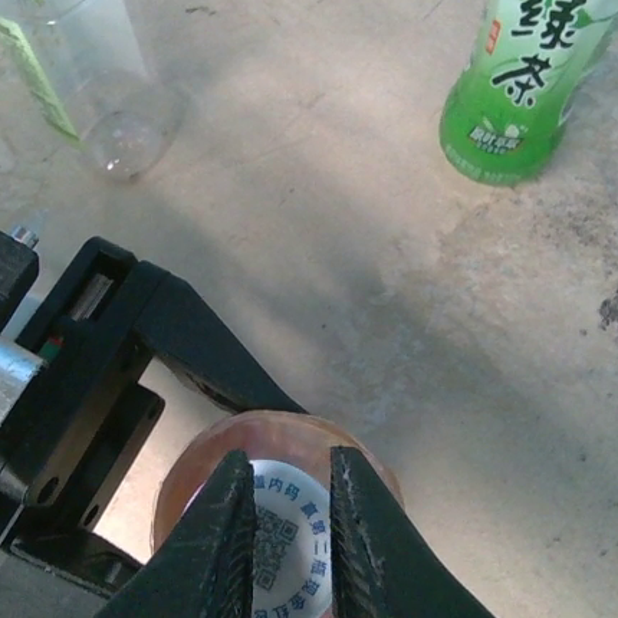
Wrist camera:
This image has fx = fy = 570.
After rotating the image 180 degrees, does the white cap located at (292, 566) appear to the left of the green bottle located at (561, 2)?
No.
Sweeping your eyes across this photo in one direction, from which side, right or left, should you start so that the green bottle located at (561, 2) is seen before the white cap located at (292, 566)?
Right.
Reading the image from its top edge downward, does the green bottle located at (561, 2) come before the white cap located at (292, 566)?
Yes.
